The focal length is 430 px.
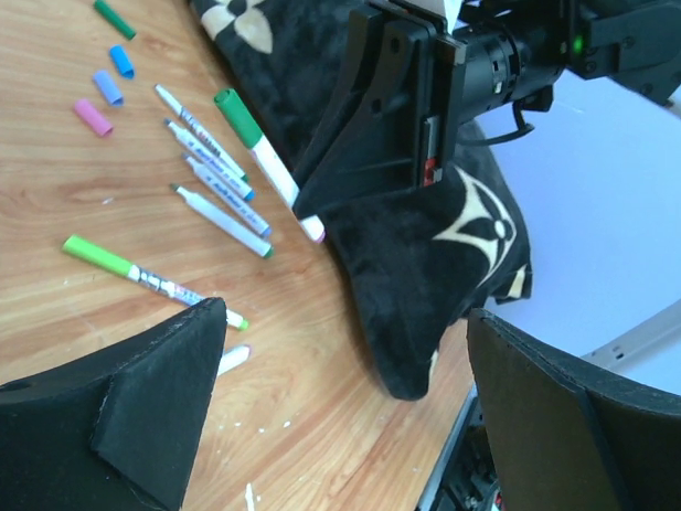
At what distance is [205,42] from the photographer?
576mm

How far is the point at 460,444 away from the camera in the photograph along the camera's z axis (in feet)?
1.624

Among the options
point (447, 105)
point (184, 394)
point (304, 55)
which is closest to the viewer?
point (184, 394)

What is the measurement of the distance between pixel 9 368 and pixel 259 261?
0.225m

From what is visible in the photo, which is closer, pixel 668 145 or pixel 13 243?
pixel 13 243

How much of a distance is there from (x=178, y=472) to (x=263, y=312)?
0.274m

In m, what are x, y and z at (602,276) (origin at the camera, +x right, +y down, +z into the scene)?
(0.427, 0.034, 0.692)

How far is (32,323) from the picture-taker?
0.792ft

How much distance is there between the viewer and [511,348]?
106 millimetres

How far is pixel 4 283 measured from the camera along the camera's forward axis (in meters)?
0.242

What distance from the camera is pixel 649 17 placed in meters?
0.234

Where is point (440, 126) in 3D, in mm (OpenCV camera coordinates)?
(60, -77, 256)

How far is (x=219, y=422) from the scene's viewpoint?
0.966 feet

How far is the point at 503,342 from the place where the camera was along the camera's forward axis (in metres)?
0.111

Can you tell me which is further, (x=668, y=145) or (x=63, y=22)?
(x=668, y=145)

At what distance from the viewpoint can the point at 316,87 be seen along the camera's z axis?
19.81 inches

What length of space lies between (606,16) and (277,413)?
1.127 feet

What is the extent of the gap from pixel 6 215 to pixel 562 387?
0.310m

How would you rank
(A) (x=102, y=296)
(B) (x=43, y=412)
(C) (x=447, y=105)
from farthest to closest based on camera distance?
(A) (x=102, y=296) > (C) (x=447, y=105) > (B) (x=43, y=412)

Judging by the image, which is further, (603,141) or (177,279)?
(603,141)

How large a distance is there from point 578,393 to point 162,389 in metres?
0.089

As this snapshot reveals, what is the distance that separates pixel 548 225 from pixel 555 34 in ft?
1.643

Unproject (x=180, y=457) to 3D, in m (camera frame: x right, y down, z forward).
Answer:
(-0.042, 0.053, 0.112)
